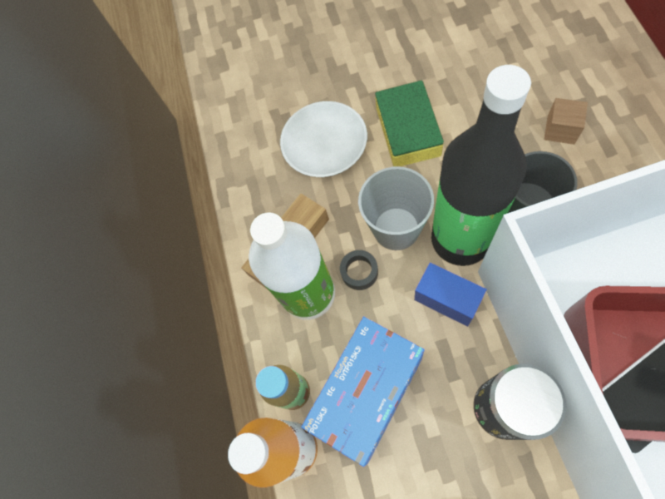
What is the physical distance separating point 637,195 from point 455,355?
0.842 ft

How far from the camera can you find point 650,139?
658mm

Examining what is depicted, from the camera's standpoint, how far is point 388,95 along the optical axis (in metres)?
0.689

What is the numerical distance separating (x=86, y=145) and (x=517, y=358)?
2.678ft

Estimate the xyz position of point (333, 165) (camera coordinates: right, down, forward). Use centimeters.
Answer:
(0.2, -11.5, 69.6)

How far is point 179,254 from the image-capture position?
1270mm

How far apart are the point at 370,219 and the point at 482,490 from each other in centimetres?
32.6

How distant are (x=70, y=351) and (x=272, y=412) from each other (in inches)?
12.02

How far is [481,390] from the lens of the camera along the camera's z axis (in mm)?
527

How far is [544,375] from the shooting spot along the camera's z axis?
460mm

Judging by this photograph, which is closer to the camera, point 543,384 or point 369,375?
point 543,384

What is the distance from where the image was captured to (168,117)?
1.567 meters

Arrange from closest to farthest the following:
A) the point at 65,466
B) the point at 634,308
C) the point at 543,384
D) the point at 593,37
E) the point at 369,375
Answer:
1. the point at 543,384
2. the point at 369,375
3. the point at 634,308
4. the point at 65,466
5. the point at 593,37

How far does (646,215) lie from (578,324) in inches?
6.95

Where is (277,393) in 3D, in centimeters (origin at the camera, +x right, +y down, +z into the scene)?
(-5.4, 14.1, 49.6)

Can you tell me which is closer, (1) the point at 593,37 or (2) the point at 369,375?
(2) the point at 369,375

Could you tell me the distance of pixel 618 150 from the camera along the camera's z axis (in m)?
0.658

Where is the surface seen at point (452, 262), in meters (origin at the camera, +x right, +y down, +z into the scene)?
(0.148, 0.016, 0.626)

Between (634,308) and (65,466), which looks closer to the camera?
(634,308)

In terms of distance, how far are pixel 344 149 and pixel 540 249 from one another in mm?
289

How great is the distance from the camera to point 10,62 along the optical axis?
0.762 meters

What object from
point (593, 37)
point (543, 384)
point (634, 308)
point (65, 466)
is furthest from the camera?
point (593, 37)

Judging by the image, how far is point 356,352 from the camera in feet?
1.749
